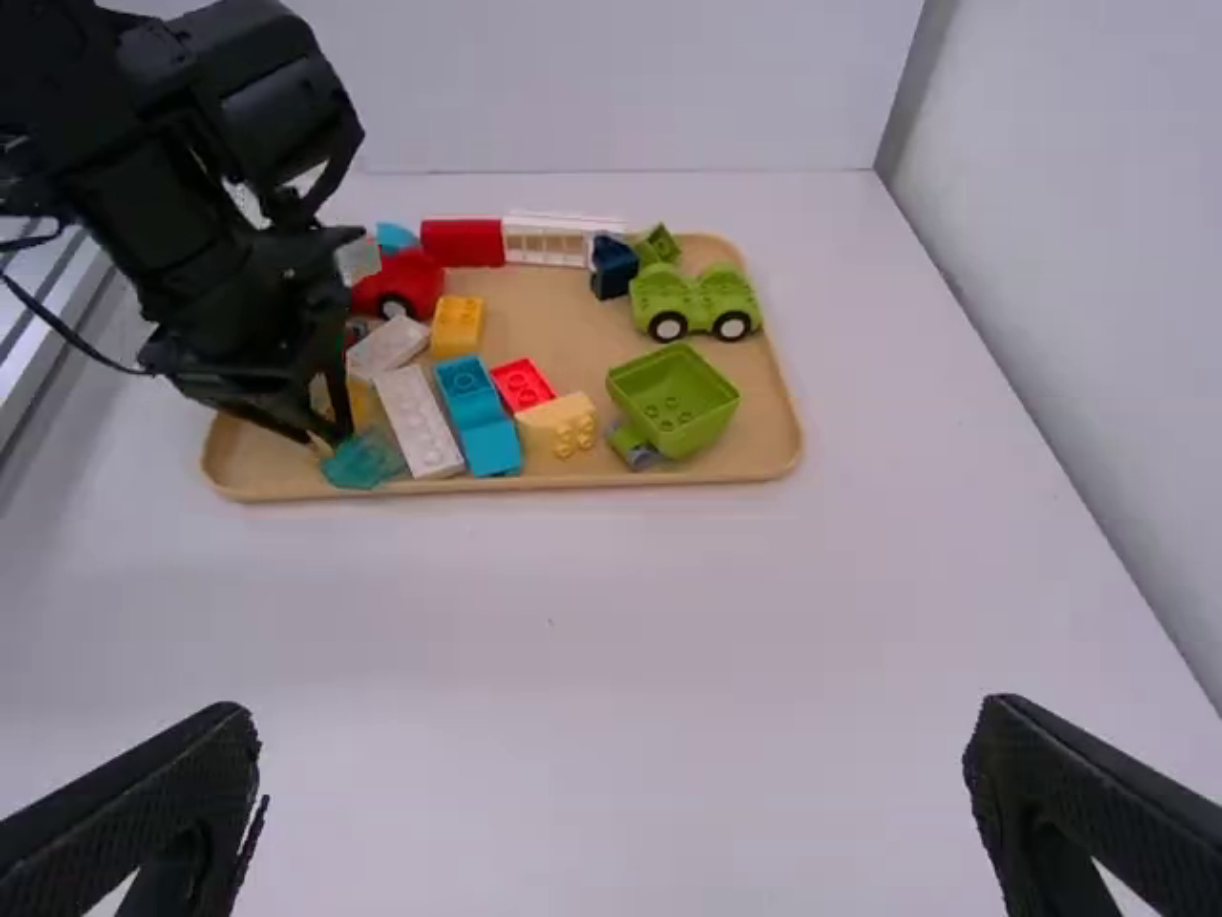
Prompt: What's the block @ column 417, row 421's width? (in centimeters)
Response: Best guess: 3.1 centimeters.

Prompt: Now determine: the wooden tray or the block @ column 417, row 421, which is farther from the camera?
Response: The wooden tray.

